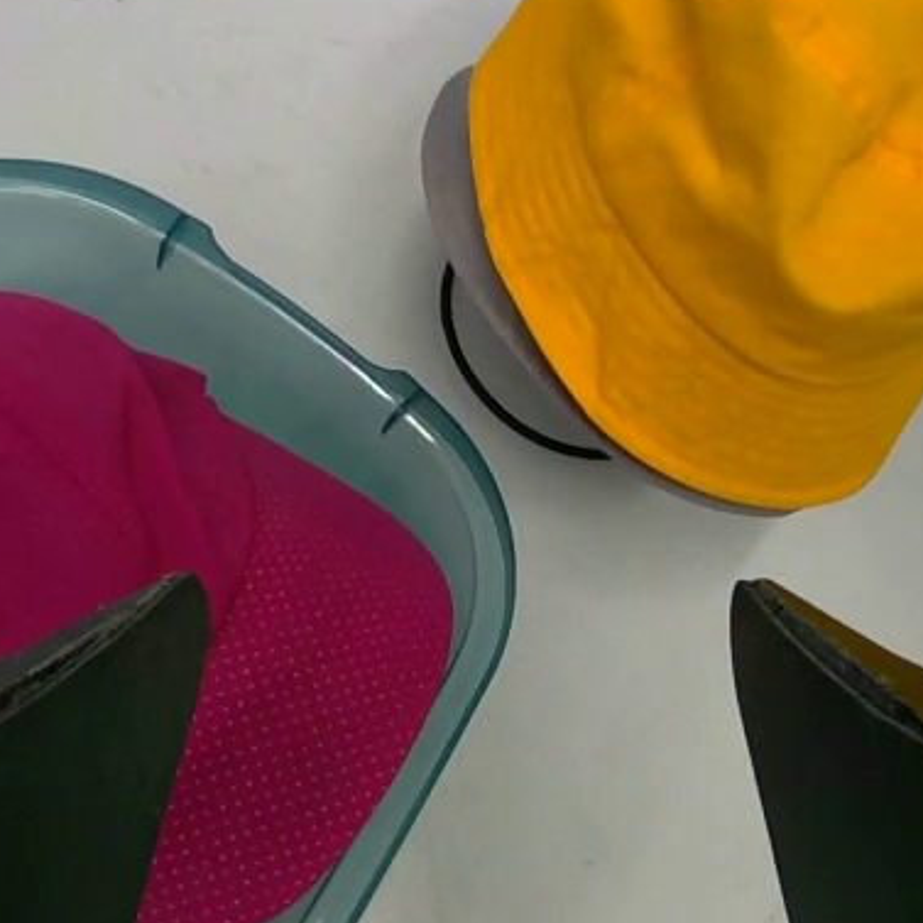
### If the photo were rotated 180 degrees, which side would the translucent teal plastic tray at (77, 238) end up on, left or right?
right

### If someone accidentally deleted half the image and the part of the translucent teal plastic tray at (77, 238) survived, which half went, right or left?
right

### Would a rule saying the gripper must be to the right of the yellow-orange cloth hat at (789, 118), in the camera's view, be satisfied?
no

